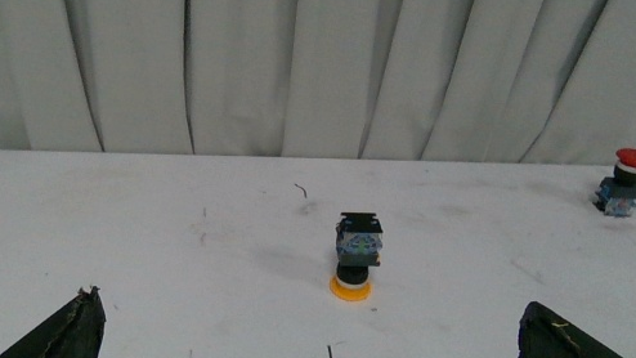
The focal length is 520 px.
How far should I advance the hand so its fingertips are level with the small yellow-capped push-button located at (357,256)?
28.0 cm.
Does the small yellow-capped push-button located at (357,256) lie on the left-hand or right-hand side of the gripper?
Right.
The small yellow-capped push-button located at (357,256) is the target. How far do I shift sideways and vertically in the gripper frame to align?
Right 7.8 cm, down 20.5 cm.
